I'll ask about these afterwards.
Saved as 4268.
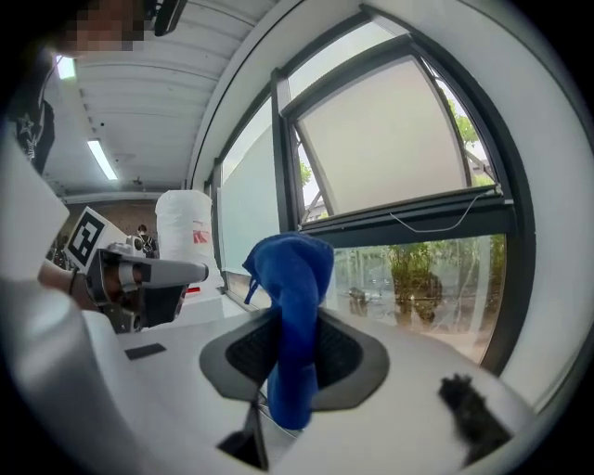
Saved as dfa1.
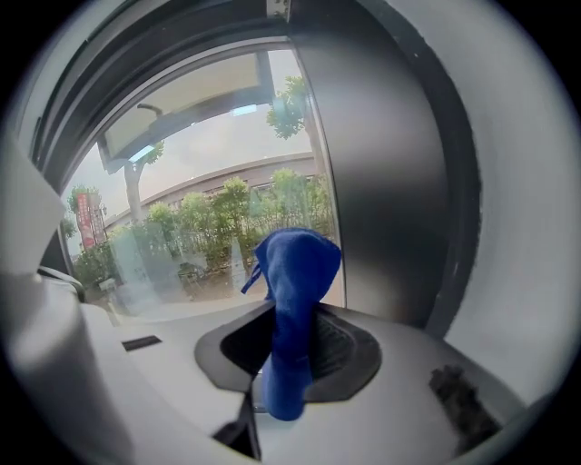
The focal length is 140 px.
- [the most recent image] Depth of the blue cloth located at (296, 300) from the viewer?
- The blue cloth located at (296, 300) lies at roughly 8.2 cm from the camera.
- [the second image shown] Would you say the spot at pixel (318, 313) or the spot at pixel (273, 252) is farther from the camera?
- Ranking the spot at pixel (318, 313) and the spot at pixel (273, 252) by depth, the farther comes out as the spot at pixel (273, 252).
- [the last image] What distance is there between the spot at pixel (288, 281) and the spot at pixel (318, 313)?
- The real-world distance between the spot at pixel (288, 281) and the spot at pixel (318, 313) is approximately 2.9 cm.
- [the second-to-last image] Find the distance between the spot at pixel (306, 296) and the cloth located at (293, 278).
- The direct distance between the spot at pixel (306, 296) and the cloth located at (293, 278) works out to 1.4 cm.
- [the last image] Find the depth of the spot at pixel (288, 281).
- By my estimate, the spot at pixel (288, 281) is 8.8 cm from the camera.
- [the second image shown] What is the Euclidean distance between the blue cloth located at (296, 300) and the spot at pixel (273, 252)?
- As the crow flies, the blue cloth located at (296, 300) to the spot at pixel (273, 252) is 3.8 cm.
